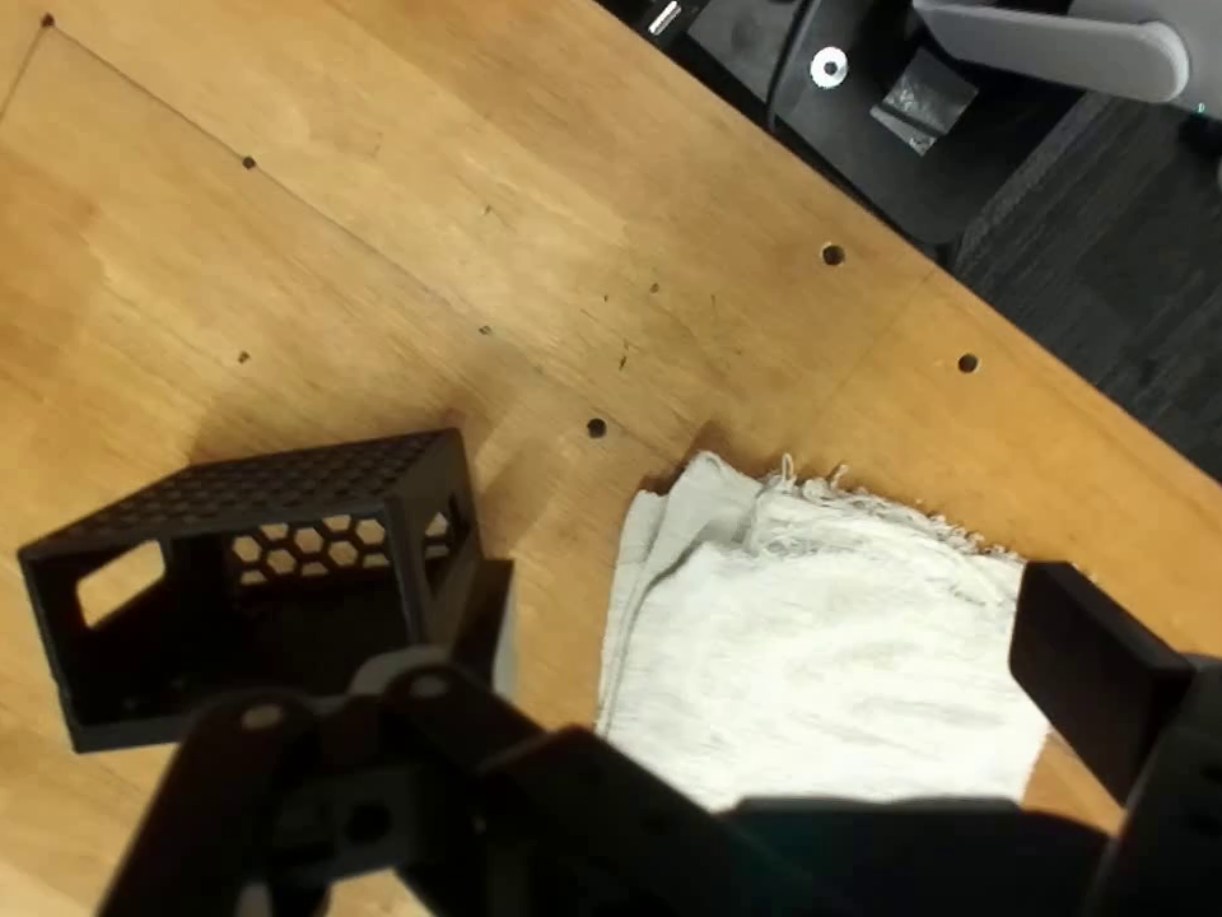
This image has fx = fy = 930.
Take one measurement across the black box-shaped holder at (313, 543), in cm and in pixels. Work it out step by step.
Real size ~ 17.8 cm
Edges: (43, 642), (475, 521)
Size in the image = sqrt((475 - 43)**2 + (642 - 521)**2) = 449 px
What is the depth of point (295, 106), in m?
0.41
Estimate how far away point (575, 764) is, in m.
0.09
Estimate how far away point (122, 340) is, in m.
0.44
